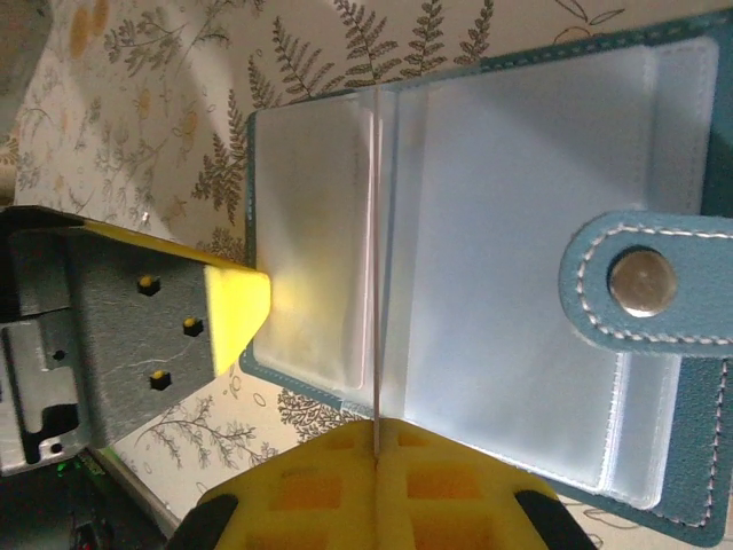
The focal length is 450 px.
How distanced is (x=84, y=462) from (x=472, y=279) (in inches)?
11.41

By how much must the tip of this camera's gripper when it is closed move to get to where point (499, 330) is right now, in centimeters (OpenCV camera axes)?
(3.2, -2.1, 2.0)

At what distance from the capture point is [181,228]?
224 mm

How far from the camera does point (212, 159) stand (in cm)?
20.8

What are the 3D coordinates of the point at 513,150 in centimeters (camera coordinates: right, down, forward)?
(3.5, -3.0, 10.9)

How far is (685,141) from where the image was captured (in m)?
0.086

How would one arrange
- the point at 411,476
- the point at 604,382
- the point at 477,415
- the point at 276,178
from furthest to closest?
1. the point at 276,178
2. the point at 477,415
3. the point at 604,382
4. the point at 411,476

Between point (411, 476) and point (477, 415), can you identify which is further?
point (477, 415)

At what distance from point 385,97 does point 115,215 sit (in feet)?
0.716

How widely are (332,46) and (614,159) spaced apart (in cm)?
10.9

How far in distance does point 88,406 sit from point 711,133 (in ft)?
0.520

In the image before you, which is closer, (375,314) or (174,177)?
(375,314)

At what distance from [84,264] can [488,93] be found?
0.113m

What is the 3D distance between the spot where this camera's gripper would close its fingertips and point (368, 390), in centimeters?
4.7

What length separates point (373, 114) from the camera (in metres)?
0.135

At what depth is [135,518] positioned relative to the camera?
237 mm

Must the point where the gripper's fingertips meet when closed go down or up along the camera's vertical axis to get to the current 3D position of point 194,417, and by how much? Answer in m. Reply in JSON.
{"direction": "down", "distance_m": 0.033}

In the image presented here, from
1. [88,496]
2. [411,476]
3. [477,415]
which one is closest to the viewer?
[411,476]

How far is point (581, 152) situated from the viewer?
0.321ft

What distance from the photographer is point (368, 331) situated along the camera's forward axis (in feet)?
0.455

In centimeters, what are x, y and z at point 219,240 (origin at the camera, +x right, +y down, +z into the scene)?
(-6.8, -1.6, 20.2)

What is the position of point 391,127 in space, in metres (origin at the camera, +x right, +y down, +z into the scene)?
(0.006, -0.043, 0.132)

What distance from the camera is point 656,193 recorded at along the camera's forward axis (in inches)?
3.51

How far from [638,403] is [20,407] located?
5.76 inches

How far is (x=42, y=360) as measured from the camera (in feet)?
0.371

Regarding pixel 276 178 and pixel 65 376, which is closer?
pixel 65 376

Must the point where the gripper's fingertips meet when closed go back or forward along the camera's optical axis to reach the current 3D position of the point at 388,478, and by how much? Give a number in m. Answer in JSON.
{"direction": "back", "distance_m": 0.026}
